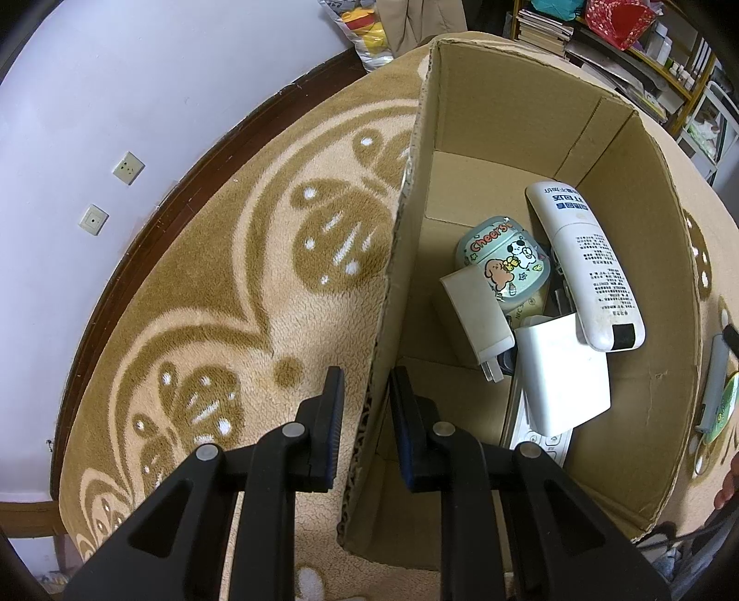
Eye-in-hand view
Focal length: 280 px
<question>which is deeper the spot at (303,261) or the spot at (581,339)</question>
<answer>spot at (303,261)</answer>
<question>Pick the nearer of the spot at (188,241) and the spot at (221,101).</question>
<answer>spot at (188,241)</answer>
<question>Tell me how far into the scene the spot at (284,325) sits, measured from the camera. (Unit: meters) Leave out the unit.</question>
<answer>0.204</answer>
